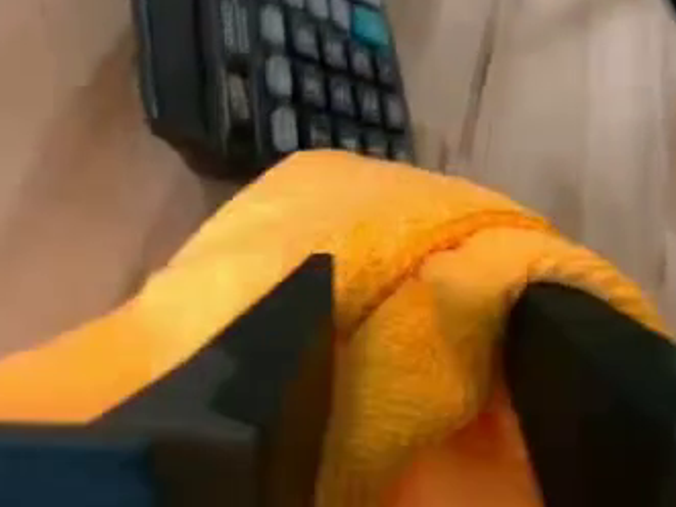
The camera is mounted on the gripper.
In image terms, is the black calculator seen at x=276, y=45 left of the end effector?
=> yes
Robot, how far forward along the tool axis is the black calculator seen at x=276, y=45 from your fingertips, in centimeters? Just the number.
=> 16.9
